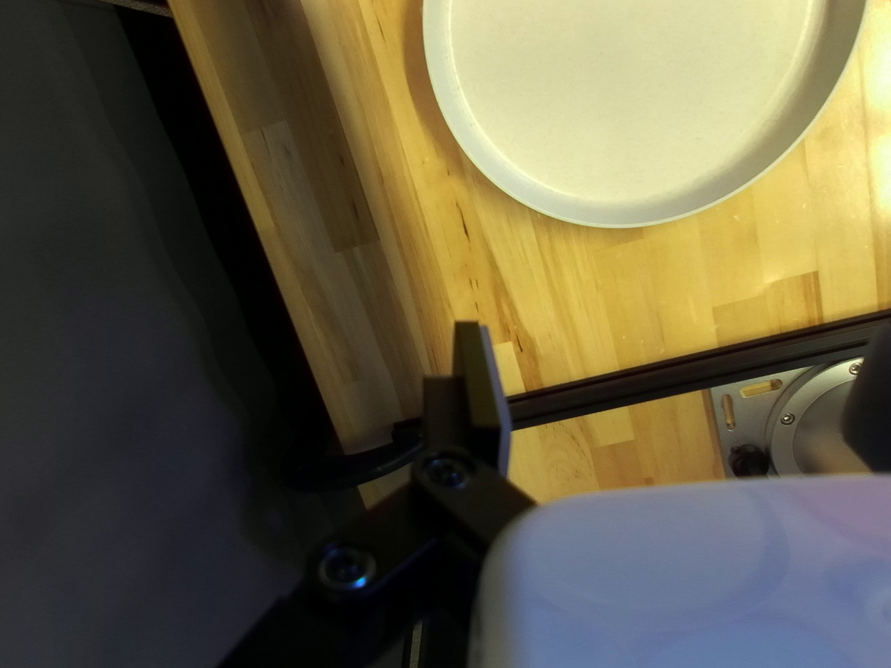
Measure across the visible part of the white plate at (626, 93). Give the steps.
True size ≈ 22.9 cm
Opposite edges: (443, 114), (818, 114)
Size in the image = 818 - 443 = 375 px
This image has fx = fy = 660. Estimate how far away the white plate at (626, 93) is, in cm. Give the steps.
Distance from the camera = focal length · true size / size in the image = 660 · 22.9 / 375 = 40.3 cm
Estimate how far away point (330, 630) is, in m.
0.088
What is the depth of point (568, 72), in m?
0.413
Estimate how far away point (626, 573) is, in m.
0.069
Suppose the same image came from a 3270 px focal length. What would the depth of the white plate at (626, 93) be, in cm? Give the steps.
Distance from the camera = focal length · true size / size in the image = 3270 · 22.9 / 375 = 199.7 cm
